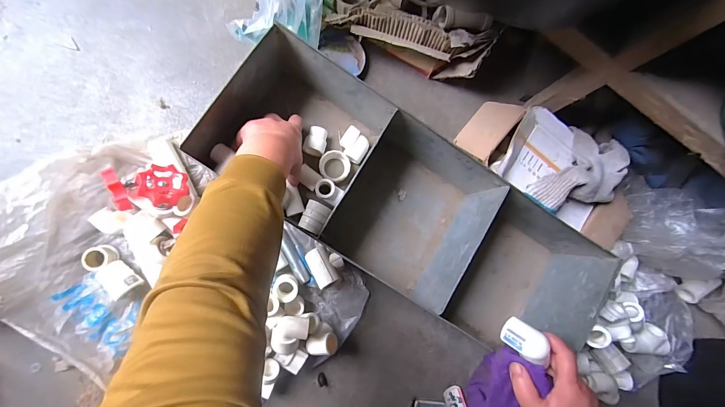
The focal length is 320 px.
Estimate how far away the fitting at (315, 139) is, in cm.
50.8
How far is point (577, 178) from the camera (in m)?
0.428
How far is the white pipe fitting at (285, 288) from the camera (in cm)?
46.8
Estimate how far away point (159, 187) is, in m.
0.405
